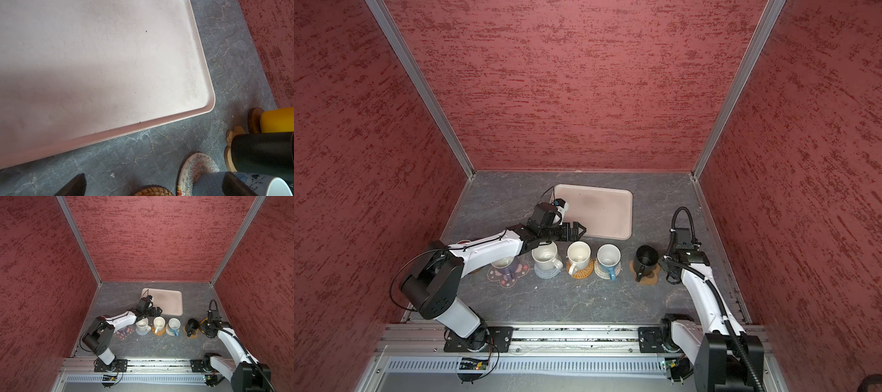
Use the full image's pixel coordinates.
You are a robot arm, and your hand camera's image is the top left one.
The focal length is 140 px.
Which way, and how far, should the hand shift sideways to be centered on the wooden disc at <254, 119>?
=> 0.264 m to the right
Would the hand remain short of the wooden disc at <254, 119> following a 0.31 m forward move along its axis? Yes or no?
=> No
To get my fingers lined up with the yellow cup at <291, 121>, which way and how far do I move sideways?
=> 0.296 m to the right
